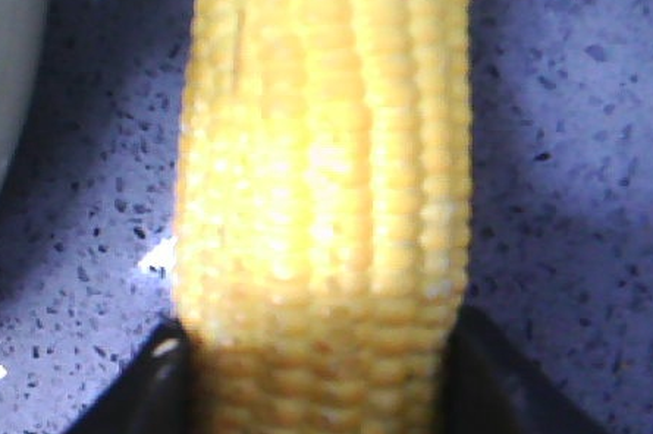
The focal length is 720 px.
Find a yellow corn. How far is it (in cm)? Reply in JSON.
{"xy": [325, 167], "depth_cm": 8.8}
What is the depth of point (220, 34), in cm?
9.5
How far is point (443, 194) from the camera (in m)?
0.093
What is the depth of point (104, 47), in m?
0.128
